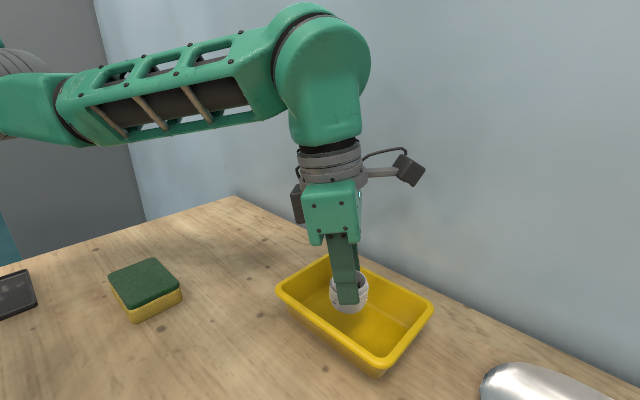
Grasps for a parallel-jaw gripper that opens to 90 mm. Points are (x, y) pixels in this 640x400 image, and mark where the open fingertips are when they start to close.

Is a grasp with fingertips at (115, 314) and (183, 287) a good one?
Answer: Yes

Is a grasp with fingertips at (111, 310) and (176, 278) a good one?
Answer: Yes

